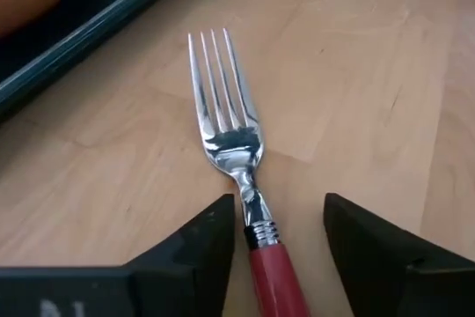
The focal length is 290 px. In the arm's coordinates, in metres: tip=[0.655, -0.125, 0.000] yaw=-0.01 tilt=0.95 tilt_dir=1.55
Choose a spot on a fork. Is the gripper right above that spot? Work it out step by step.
Fork: at (234, 145)
Going straight down, the gripper lands at: (279, 212)
Gap right in the image ≈ -0.018 m
Gap up in the image ≈ 0.027 m
Image right, in the arm's axes = (cos(yaw), sin(yaw)) = (cos(-0.01), sin(-0.01)) = (1.000, -0.010)
Image up, in the arm's axes = (-sin(yaw), cos(yaw)) = (0.010, 1.000)
Move = gap right × image right + gap up × image up = -0.018 × (1.000, -0.010) + 0.027 × (0.010, 1.000) = (-0.018, 0.027) m
Goal = tip + move = (0.655, -0.125) + (-0.018, 0.027) = (0.637, -0.098) m
Length of the move = √((-0.018)² + 0.027²) = 0.032 m
Lined up (within 0.02 m)? 0.032 ≥ 0.02, so no
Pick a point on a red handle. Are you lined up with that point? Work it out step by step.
Red handle: at (277, 273)
Going straight down, the gripper lands at: (279, 212)
Gap right in the image ≈ -0.003 m
Gap up in the image ≈ -0.024 m
Image right, in the arm's axes = (cos(yaw), sin(yaw)) = (cos(-0.01), sin(-0.01)) = (1.000, -0.010)
Image up, in the arm's axes = (-sin(yaw), cos(yaw)) = (0.010, 1.000)
Move = gap right × image right + gap up × image up = -0.003 × (1.000, -0.010) + (-0.024) × (0.010, 1.000) = (-0.003, -0.024) m
Goal = tip + move = (0.655, -0.125) + (-0.003, -0.024) = (0.652, -0.149) m
Length of the move = √((-0.003)² + (-0.024)²) = 0.024 m
Lined up (within 0.02 m)? 0.024 ≥ 0.02, so no
